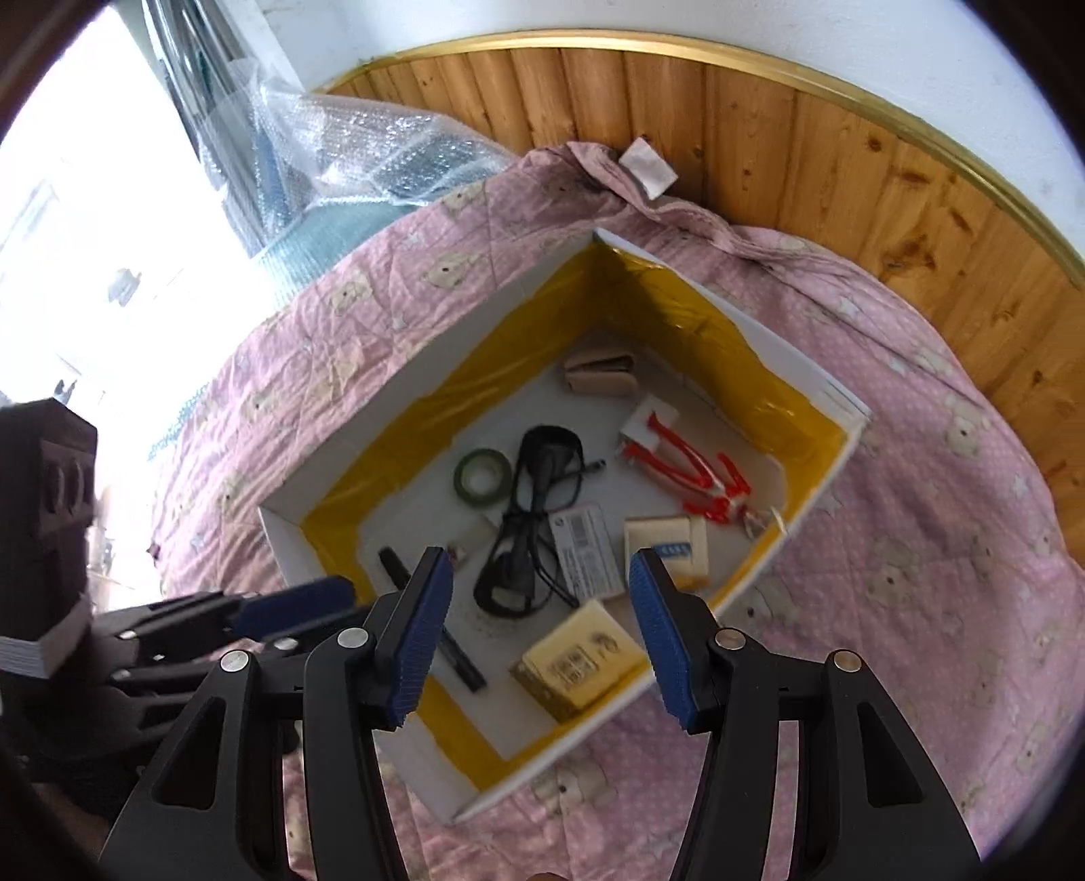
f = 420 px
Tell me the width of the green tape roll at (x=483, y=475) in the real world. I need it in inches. 1.9 in.
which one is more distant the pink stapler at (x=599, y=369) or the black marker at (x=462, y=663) The pink stapler.
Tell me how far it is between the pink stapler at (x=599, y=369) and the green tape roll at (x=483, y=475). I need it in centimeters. 12.7 cm.
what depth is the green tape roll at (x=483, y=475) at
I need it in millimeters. 326 mm.
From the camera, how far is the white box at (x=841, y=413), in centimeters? 19.0 cm.
